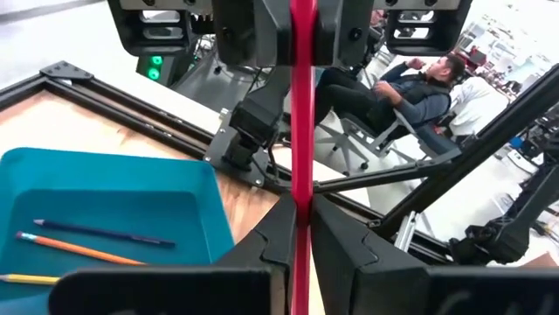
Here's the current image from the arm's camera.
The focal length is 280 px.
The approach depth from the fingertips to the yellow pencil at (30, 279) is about 14 centimetres.
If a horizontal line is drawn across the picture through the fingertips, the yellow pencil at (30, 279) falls below it.
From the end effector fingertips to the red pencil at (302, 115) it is 4 centimetres.
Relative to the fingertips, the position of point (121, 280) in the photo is lower.
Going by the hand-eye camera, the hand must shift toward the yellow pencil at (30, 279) down.
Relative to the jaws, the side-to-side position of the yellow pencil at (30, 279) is 28 centimetres left.
